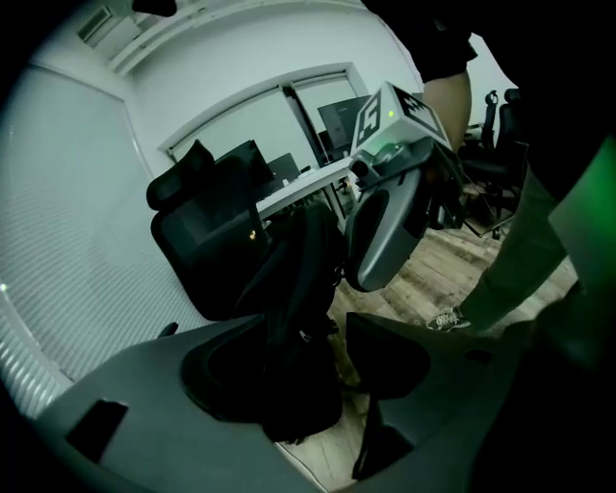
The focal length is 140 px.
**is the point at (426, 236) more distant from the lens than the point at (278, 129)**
Nope

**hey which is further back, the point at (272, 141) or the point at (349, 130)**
The point at (272, 141)

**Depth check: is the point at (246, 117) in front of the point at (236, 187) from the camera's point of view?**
Nope

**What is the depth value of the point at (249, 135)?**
127.0cm

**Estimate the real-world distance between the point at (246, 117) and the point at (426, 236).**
210.0cm

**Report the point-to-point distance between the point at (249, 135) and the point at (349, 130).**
102.1cm

